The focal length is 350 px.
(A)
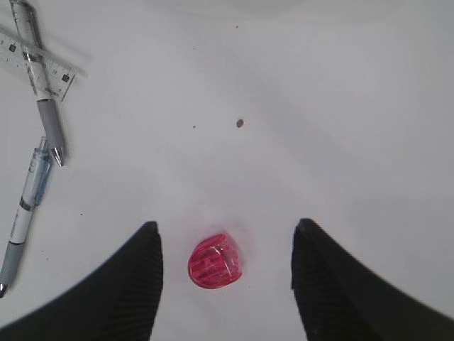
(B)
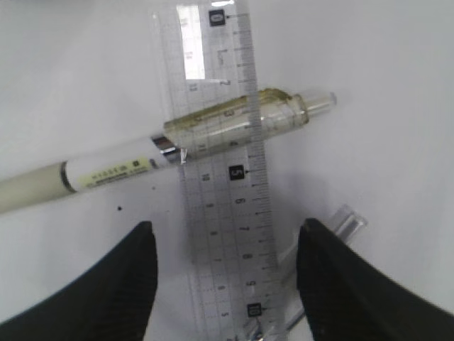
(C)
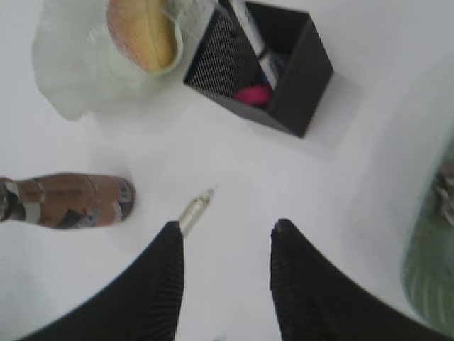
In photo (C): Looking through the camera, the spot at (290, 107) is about twenty-six centimetres away.
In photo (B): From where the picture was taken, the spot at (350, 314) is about eight centimetres away.
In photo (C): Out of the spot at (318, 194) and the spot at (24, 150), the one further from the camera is the spot at (24, 150).
